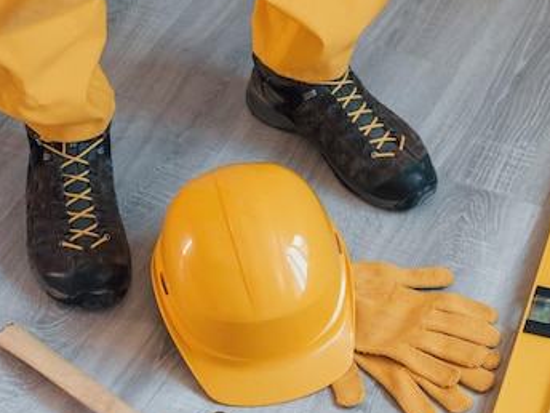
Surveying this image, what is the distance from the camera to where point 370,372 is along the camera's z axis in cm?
182

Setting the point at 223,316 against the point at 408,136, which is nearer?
the point at 223,316

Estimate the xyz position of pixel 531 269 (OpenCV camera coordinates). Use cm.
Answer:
(39, 9, 196)

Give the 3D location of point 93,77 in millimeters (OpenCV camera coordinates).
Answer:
(-267, -190, 1957)

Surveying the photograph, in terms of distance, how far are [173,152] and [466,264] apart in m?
0.54

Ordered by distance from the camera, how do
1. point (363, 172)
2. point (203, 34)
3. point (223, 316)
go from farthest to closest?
point (203, 34) → point (363, 172) → point (223, 316)

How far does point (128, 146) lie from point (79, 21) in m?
0.39

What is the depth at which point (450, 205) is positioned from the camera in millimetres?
2067

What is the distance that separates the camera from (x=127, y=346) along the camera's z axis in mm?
1886

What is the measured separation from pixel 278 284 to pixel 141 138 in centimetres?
59

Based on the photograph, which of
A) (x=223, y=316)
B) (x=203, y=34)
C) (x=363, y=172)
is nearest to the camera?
(x=223, y=316)

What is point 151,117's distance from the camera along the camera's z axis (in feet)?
7.40

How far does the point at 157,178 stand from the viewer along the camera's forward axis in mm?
2145

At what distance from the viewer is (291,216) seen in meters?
1.74

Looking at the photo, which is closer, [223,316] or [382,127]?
[223,316]

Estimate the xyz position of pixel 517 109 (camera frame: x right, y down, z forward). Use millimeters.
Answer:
(416, -166, 2240)

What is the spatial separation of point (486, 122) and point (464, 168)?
126 millimetres

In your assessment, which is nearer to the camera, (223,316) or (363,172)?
(223,316)

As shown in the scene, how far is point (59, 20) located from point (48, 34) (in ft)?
0.08

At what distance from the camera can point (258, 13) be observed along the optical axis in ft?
6.85

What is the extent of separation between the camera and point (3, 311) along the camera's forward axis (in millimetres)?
1945

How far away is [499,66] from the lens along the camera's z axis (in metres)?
2.33

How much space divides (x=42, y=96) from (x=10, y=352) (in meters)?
0.36
